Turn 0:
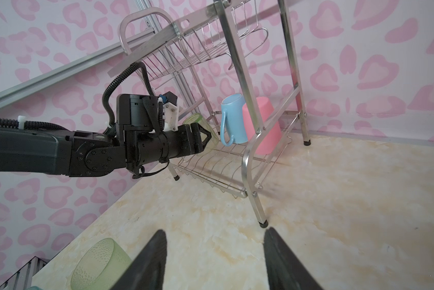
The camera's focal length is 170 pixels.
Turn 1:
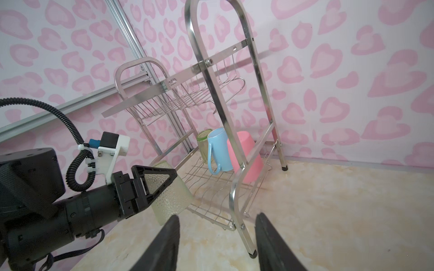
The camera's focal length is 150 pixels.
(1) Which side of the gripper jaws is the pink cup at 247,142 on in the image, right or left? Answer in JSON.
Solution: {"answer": "right"}
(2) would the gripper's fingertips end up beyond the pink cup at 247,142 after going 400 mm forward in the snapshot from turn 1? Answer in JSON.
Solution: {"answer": true}
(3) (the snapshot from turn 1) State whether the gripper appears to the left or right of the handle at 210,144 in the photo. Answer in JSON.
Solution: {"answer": "right"}
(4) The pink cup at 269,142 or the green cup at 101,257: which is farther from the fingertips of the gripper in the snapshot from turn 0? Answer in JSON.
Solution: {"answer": "green cup"}
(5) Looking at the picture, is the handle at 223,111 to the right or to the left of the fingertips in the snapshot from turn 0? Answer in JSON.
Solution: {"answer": "right"}
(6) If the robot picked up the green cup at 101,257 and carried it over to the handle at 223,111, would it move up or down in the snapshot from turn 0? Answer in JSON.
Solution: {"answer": "up"}
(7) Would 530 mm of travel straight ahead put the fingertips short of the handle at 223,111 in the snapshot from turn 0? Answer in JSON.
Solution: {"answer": false}
